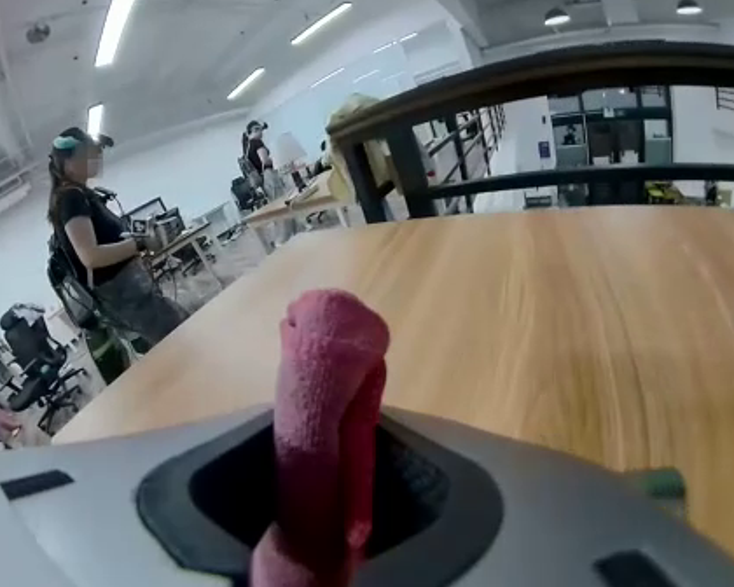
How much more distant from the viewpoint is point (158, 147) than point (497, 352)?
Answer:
3.094 m
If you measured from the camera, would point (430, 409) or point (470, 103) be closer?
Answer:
point (430, 409)
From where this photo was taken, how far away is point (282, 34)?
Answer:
3.257 m
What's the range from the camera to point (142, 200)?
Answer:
3.309 m
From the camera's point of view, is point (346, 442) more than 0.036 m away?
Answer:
yes
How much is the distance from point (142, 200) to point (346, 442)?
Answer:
5.225 m
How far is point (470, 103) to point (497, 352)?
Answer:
0.482 m
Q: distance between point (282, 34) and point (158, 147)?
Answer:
3.093 m
